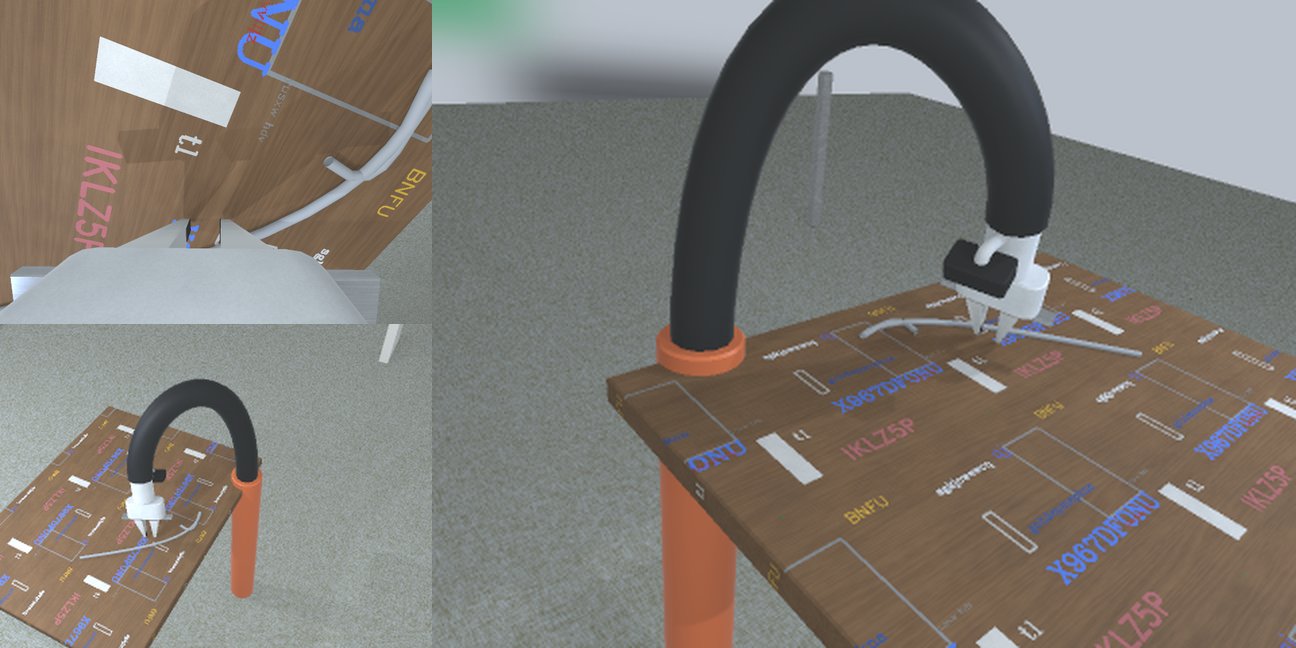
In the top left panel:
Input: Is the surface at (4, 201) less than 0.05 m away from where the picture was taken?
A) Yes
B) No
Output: B)
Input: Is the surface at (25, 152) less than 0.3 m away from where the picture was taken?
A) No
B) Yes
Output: B)
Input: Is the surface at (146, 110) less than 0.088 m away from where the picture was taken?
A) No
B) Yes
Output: A)
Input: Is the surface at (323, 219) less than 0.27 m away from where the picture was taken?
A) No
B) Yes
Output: B)
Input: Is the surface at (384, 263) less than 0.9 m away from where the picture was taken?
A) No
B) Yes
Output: A)
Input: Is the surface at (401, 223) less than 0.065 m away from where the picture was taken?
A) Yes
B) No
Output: B)
